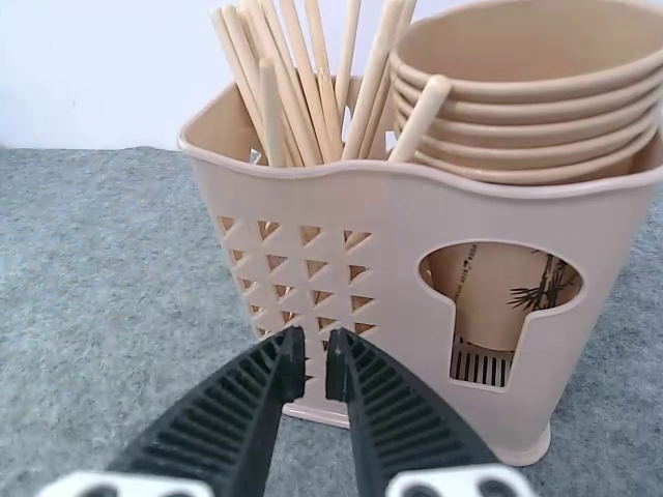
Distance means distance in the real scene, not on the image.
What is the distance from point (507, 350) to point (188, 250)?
26.4 cm

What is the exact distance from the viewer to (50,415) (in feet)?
0.868

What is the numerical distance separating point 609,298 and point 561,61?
7.48 inches

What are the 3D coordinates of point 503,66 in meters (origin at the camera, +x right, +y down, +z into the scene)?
(0.057, -0.064, 0.164)

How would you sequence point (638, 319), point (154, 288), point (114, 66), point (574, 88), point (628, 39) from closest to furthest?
point (574, 88) < point (628, 39) < point (638, 319) < point (154, 288) < point (114, 66)

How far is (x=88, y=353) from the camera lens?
0.297m

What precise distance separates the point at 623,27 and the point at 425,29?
2.31 inches

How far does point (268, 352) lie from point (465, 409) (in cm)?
13.1

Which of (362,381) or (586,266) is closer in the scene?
(362,381)

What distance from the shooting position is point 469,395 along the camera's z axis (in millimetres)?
204

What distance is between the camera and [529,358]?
177mm

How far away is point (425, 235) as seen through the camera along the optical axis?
14.6cm

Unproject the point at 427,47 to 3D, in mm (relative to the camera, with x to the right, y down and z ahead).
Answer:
(29, -67, 156)

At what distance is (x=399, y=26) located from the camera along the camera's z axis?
0.502 ft

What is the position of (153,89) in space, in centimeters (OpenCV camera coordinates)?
(-18.5, -15.8, 46.3)

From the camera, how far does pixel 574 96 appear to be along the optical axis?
10.7cm

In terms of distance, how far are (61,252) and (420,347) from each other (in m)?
0.323

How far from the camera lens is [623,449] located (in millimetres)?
223

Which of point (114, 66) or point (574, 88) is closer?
point (574, 88)

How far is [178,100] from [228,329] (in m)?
0.275

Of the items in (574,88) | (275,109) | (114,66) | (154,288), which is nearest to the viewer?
(574,88)

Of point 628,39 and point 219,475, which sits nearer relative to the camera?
point 219,475

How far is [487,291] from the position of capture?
167mm
